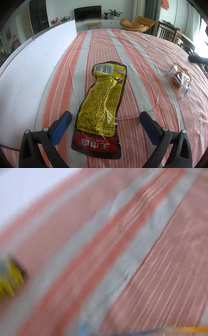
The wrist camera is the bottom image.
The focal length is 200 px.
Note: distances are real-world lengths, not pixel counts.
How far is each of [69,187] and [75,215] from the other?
12.0 centimetres

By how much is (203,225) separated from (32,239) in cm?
25.8

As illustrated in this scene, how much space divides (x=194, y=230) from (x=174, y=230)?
30mm

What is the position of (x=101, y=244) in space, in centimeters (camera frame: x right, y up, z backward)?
(-0.3, 1.0, -25.9)

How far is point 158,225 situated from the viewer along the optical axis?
0.268 metres

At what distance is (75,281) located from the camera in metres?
0.223

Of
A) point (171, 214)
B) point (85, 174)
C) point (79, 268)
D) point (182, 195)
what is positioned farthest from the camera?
point (85, 174)

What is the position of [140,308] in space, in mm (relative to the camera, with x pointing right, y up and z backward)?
(36, -56, -186)

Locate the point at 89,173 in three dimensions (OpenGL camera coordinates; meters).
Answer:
(-0.037, 0.190, -0.442)

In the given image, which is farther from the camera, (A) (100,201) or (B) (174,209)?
(A) (100,201)

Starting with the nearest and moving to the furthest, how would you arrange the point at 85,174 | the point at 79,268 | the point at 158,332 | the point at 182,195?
the point at 158,332
the point at 79,268
the point at 182,195
the point at 85,174

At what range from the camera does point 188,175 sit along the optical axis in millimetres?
377

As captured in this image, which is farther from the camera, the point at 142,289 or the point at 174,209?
the point at 174,209

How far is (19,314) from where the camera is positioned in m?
0.205

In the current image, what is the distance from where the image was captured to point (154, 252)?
23.5 centimetres

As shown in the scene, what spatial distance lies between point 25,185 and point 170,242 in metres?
0.311

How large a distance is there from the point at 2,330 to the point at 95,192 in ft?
0.930

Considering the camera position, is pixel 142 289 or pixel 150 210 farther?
pixel 150 210

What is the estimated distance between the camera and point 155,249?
0.237 m

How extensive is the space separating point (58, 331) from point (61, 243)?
131mm

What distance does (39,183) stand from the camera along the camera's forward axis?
1.323ft

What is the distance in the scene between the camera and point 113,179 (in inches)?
15.61

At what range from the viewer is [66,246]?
26.9 cm
